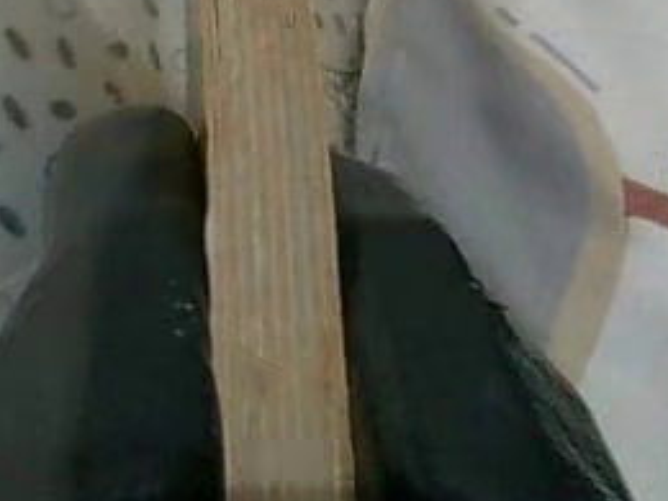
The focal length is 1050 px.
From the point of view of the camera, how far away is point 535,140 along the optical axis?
0.917 feet

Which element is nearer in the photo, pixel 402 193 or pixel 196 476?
pixel 196 476

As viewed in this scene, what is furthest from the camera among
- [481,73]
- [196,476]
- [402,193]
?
[481,73]

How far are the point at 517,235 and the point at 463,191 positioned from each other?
0.073 feet

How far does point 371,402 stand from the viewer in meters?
0.066

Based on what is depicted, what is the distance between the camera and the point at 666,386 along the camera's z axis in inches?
9.51

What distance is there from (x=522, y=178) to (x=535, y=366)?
211 mm

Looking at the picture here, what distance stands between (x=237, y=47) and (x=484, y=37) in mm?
233

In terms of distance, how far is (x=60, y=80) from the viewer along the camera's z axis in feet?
0.723

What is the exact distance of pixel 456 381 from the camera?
6.6 centimetres

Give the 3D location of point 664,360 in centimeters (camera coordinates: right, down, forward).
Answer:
(7.0, 2.3, 24.3)

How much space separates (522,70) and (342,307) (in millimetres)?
228

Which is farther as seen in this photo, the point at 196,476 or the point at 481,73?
the point at 481,73

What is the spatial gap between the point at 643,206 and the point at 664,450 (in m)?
0.055

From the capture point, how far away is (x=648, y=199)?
256 mm

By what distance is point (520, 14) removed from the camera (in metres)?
0.293

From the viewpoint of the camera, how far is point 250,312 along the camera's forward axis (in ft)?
0.220

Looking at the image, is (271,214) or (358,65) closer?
(271,214)

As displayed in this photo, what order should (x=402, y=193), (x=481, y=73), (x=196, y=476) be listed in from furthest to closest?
(x=481, y=73)
(x=402, y=193)
(x=196, y=476)

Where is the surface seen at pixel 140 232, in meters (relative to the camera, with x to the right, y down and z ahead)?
(-0.013, -0.001, 0.069)

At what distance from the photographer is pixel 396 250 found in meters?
0.074

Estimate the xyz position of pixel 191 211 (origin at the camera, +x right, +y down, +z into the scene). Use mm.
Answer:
(-10, -3, 72)

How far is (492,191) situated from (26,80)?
5.05 inches
